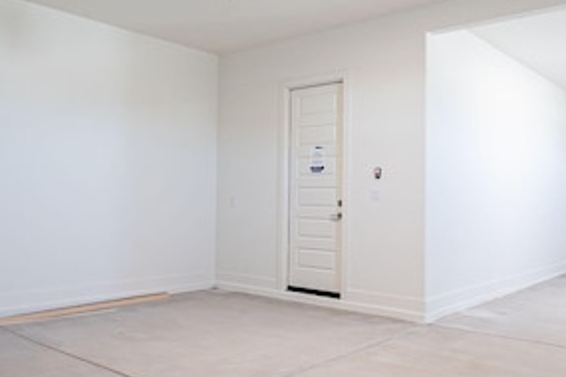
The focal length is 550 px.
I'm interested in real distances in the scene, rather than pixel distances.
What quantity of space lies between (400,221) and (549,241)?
4161mm

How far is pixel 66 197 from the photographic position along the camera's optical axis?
5.33 m

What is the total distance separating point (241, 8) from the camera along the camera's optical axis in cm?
528

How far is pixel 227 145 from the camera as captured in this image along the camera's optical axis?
6818 mm

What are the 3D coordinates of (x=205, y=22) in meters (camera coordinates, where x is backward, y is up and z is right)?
(-5.68, 1.74, -0.84)

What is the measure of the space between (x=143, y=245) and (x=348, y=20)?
327 cm

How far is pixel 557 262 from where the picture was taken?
8.76m

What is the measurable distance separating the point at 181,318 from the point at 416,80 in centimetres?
316

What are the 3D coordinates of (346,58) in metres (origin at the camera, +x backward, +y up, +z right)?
(-5.82, 1.37, 0.64)

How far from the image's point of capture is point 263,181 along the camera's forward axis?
648cm

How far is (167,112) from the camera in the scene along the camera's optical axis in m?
6.35

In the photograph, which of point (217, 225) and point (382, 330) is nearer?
point (382, 330)

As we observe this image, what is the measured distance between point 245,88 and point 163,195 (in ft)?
5.42

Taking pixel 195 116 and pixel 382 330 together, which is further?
pixel 195 116

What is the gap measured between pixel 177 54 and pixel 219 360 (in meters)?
4.00

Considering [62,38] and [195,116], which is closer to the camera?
[62,38]

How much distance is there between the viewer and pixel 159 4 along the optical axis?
5.13 meters

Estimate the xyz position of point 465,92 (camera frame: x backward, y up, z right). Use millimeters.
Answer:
(-6018, 1028, 1909)

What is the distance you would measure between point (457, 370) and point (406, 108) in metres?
2.56

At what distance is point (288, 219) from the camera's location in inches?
246

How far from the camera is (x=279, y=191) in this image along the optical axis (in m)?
6.32
